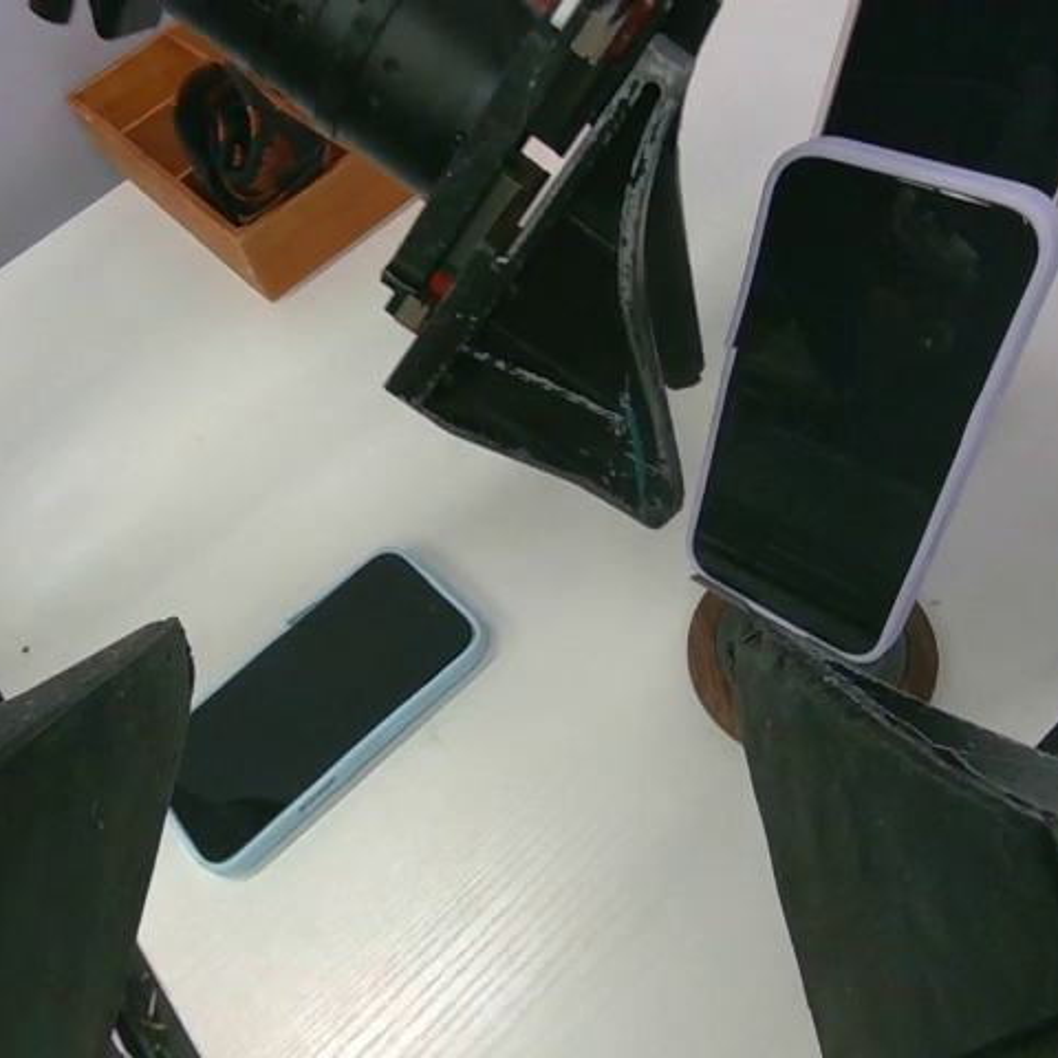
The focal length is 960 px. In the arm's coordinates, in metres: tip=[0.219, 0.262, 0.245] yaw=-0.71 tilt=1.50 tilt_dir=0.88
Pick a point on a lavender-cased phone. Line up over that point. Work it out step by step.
Lavender-cased phone: pixel (873, 397)
Spot straight below the gripper: (620, 945)
Error right in the image ≈ 0.095 m
Error up in the image ≈ 0.107 m
Image right, in the arm's axes = (cos(yaw), sin(yaw)) = (cos(-0.71), sin(-0.71)) = (0.758, -0.652)
Image up, in the arm's axes = (-sin(yaw), cos(yaw)) = (0.652, 0.758)
Move = error right × image right + error up × image up = 0.095 × (0.758, -0.652) + 0.107 × (0.652, 0.758) = (0.142, 0.019) m
New position = tip + move = (0.219, 0.262) + (0.142, 0.019) = (0.361, 0.281) m
Distance to move = √(0.142² + 0.019²) = 0.143 m
Already lined up (within 0.02 m)? 0.143 ≥ 0.02, so no
